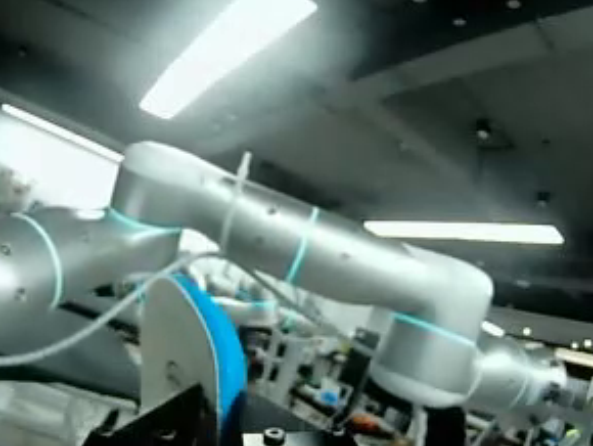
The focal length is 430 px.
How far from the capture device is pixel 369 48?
8.804ft

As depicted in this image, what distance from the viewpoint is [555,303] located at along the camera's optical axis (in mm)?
4870

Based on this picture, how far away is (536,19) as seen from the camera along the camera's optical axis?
167.5 cm

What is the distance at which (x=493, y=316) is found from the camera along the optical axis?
5320 mm

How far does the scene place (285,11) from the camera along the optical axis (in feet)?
6.155

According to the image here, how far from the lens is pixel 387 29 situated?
8.147 feet

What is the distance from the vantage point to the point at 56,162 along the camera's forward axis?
461.5cm

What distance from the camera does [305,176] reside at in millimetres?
4760

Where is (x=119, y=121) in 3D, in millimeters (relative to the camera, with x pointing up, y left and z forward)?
(1185, 1992, 4564)

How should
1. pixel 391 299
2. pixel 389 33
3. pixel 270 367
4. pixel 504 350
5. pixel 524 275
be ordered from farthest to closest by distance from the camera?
pixel 524 275 → pixel 389 33 → pixel 270 367 → pixel 504 350 → pixel 391 299

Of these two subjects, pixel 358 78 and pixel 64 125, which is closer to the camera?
pixel 358 78

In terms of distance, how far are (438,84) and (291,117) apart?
120.4 cm

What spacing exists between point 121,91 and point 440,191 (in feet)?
11.076

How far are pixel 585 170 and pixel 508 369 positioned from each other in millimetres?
3205

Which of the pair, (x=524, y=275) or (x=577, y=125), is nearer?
(x=577, y=125)

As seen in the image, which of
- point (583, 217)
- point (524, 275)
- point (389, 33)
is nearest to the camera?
point (389, 33)

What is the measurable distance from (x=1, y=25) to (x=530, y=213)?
5.595 metres

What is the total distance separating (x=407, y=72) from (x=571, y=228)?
273.1 centimetres

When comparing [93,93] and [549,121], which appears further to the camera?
[93,93]

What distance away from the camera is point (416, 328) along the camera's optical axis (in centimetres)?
51.5

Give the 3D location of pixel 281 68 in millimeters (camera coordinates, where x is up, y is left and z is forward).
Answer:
(1175, 88, 3155)

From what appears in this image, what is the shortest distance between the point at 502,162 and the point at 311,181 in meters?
2.151

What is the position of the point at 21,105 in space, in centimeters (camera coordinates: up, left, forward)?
(139.7, 307.4, 407.3)
